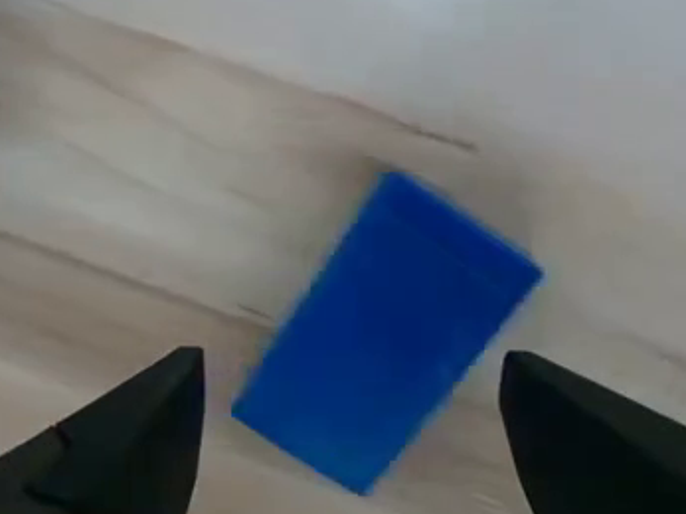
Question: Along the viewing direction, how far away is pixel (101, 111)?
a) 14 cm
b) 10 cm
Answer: a)

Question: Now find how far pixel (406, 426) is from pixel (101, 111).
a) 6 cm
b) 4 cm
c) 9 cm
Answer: c)

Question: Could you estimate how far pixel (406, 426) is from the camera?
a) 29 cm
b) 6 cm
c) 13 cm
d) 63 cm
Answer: c)

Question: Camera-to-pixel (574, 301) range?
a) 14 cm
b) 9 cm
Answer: a)

